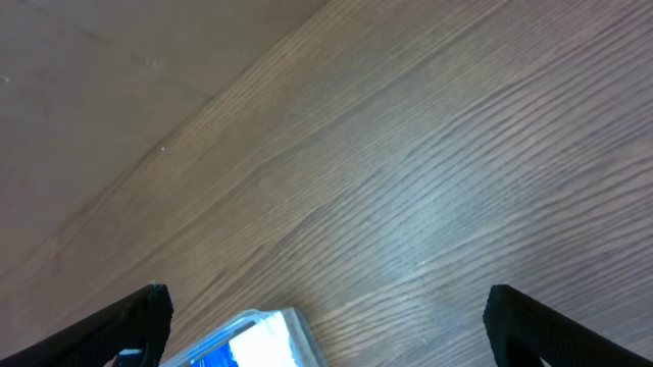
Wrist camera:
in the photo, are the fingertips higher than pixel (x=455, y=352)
yes
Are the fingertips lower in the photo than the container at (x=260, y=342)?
no
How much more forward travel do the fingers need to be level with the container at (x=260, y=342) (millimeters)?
around 200 mm
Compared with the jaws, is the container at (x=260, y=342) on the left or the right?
left
